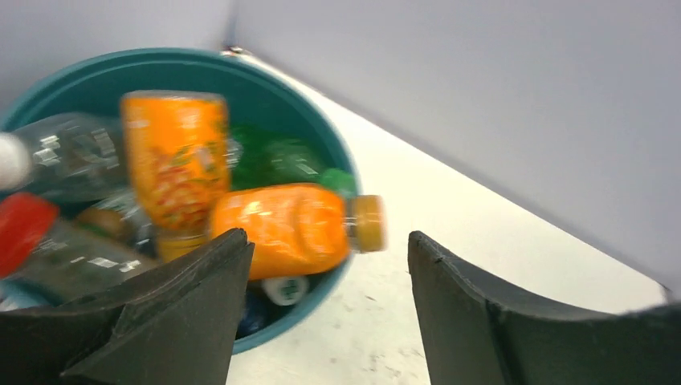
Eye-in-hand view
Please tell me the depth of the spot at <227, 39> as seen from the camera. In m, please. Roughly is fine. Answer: 0.69 metres
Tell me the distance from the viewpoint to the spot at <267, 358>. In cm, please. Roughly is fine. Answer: 45 centimetres
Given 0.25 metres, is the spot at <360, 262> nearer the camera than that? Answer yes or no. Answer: no
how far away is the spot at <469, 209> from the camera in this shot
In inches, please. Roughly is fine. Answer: 28 inches
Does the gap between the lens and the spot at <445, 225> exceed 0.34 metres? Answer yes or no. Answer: yes
